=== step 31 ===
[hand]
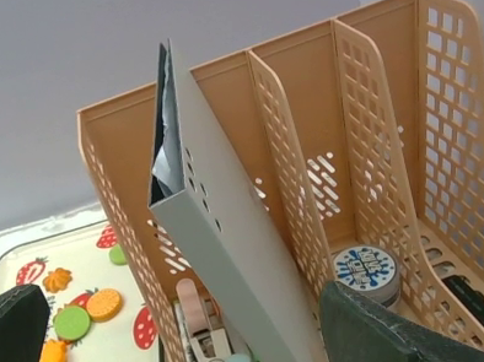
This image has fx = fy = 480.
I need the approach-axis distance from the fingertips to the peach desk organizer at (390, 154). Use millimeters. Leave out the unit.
234
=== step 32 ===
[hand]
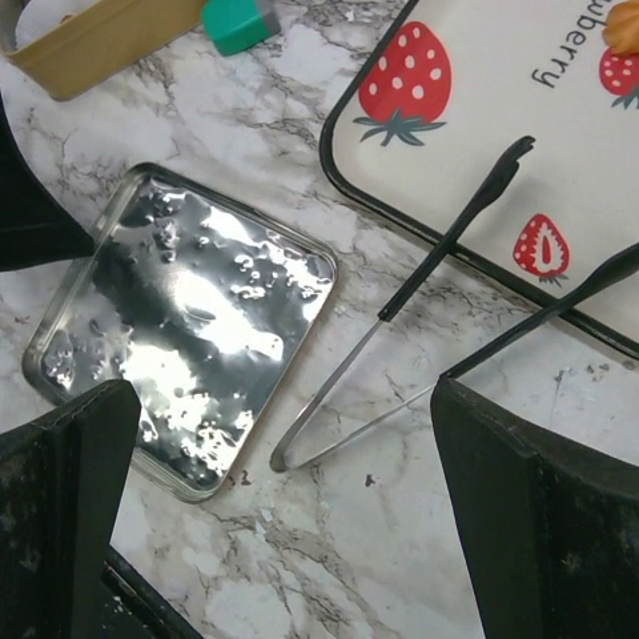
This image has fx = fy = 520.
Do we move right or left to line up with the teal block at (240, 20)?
left
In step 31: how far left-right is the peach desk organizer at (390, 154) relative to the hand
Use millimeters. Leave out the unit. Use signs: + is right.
173
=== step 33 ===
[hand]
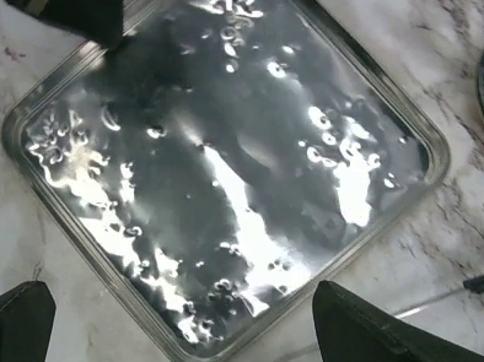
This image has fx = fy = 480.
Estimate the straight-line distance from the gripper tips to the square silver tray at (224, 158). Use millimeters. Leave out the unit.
137
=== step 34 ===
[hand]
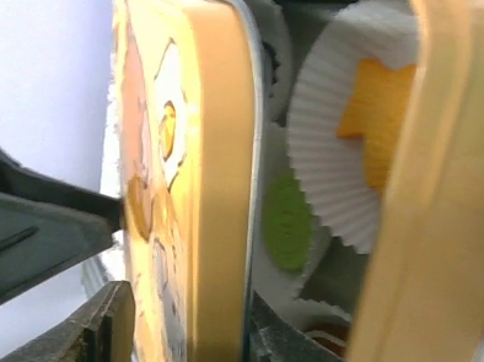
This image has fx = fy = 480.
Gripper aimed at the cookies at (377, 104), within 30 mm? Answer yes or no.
no
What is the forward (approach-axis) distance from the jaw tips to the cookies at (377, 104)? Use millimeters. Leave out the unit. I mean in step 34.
53
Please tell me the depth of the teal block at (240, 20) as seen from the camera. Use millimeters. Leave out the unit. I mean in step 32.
371
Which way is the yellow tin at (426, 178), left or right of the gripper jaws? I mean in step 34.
right
